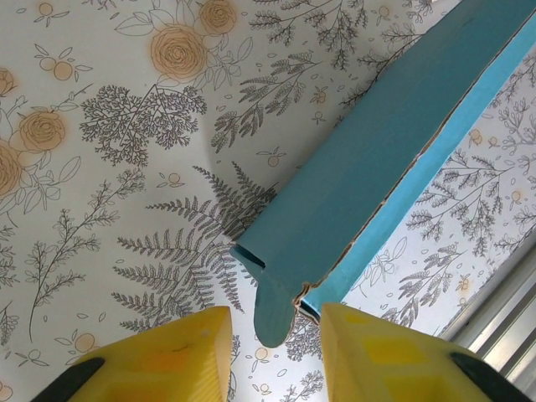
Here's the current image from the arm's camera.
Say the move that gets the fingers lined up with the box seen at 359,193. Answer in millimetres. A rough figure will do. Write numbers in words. Thirty-two millimetres right, twenty-one millimetres up.
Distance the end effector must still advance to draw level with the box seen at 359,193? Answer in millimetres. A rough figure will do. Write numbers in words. Forty-three millimetres.
